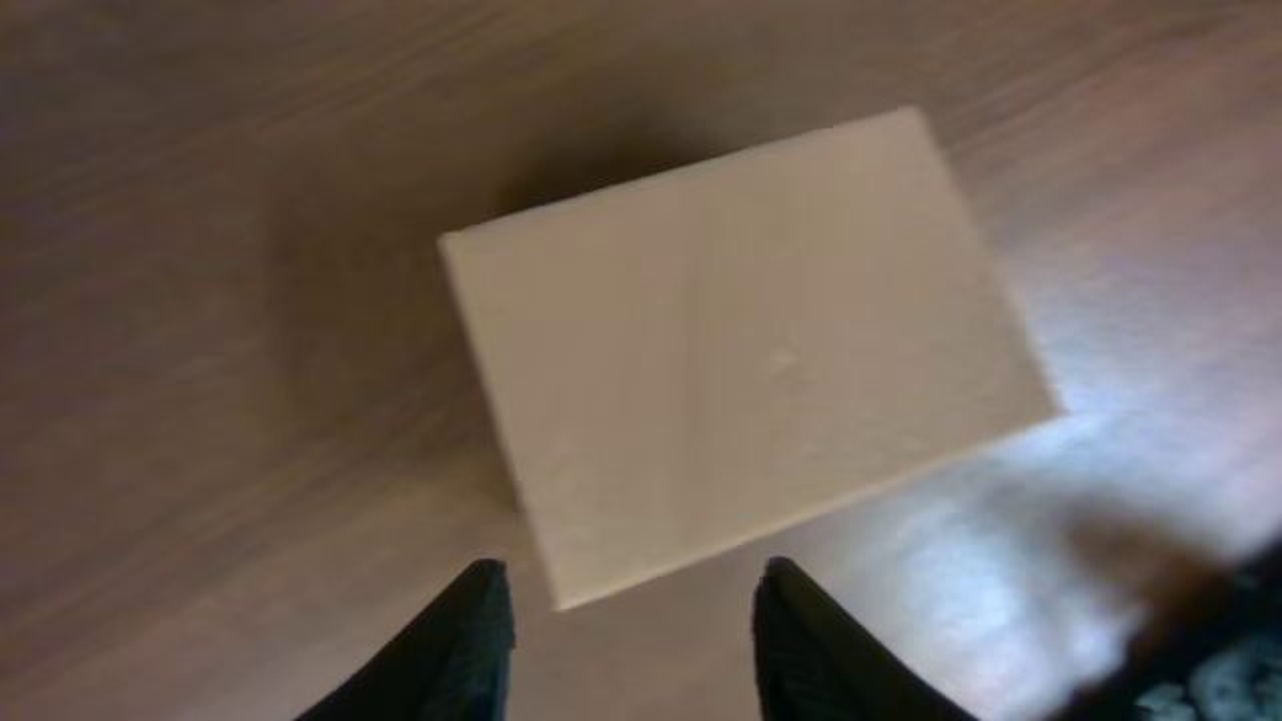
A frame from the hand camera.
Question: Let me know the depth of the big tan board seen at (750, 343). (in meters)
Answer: 0.233

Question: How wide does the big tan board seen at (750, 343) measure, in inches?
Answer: 5.3

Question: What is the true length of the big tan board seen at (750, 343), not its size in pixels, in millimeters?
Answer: 196

